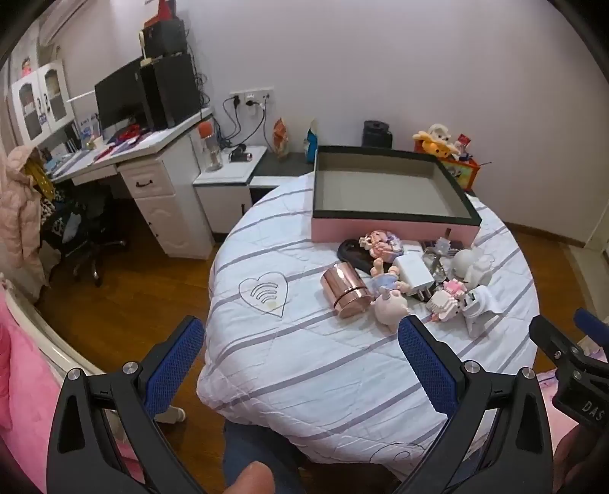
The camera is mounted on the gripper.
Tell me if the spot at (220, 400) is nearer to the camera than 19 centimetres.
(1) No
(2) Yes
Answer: (1)
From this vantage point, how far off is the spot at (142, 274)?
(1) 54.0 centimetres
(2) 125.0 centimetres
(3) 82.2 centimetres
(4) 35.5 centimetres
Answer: (2)
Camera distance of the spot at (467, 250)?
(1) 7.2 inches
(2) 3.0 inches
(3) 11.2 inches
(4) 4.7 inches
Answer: (3)
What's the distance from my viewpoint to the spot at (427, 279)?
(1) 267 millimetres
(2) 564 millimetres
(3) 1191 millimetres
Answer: (1)
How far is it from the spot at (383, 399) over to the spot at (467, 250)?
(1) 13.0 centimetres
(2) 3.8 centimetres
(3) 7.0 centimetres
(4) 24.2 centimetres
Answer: (4)
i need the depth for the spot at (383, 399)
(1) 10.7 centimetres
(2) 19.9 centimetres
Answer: (2)
